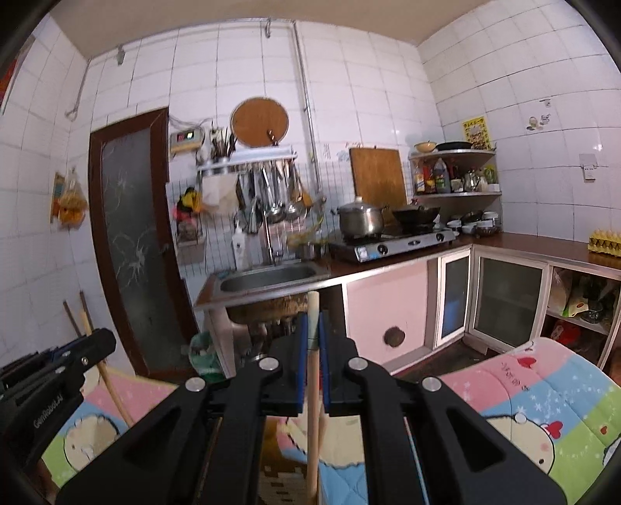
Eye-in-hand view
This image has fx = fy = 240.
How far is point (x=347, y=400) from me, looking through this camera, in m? I'd estimate 0.066m.
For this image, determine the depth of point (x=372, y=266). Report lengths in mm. Roughly 1049mm.
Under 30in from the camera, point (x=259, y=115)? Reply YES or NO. NO
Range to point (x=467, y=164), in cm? The camera is 149.1cm from point (x=467, y=164).
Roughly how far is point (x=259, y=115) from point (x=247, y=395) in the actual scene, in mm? It's about 1561mm.
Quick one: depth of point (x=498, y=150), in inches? 50.6in.
